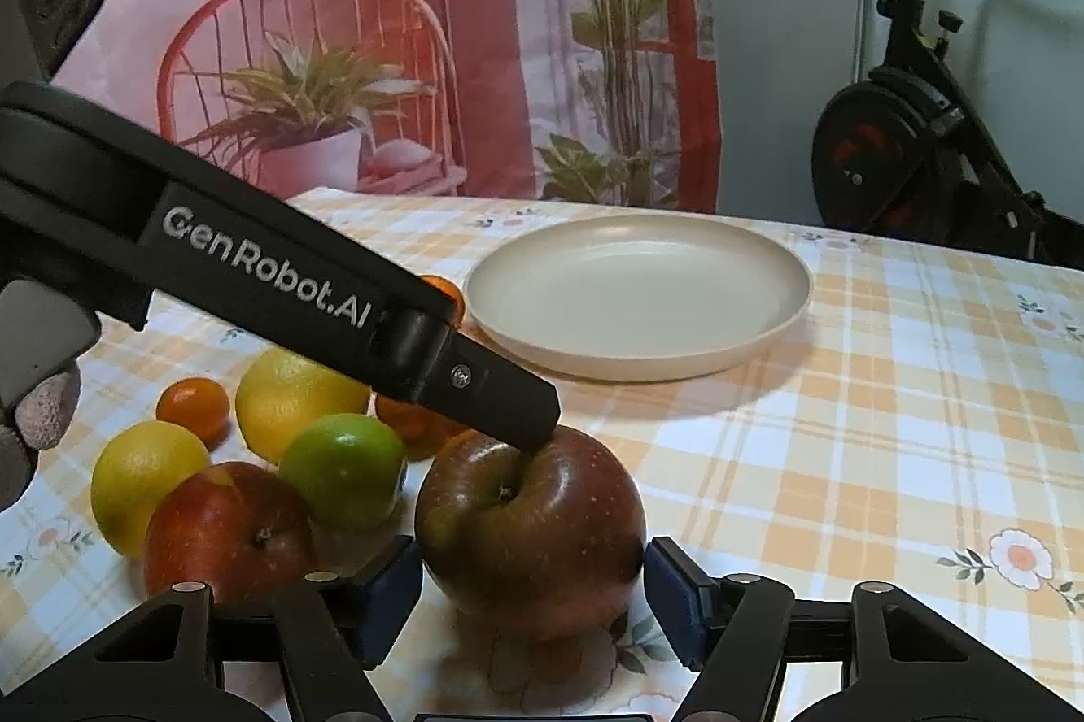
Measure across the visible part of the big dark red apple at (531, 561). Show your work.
True span ≈ 4.3 cm
Edge pixels: (526, 453), (536, 639)
Span in the image = √((536 - 526)² + (639 - 453)²) = 186 px
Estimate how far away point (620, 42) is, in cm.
84.5
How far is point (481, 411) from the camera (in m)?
0.129
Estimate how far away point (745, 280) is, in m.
0.357
